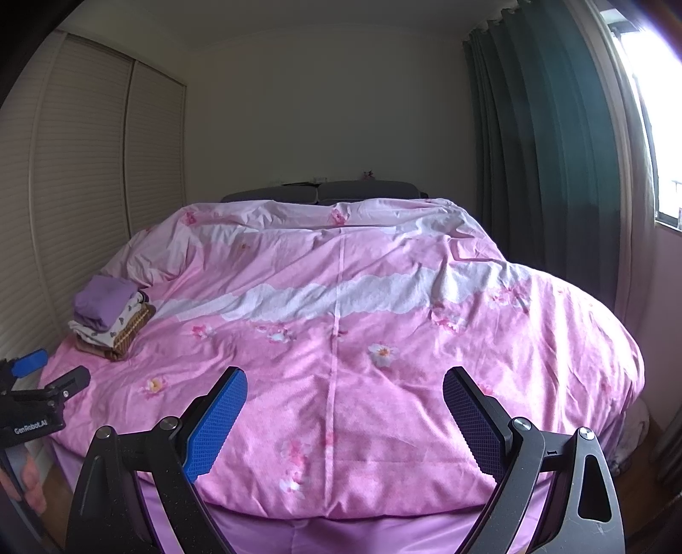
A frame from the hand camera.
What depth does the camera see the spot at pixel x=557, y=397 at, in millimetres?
Around 334 mm
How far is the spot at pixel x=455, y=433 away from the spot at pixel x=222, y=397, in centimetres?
Around 35 cm
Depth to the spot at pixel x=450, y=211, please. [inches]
Around 37 in
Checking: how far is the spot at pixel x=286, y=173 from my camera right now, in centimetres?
Around 226 cm
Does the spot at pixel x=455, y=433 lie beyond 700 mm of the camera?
No
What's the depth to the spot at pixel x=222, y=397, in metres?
Around 0.09 m
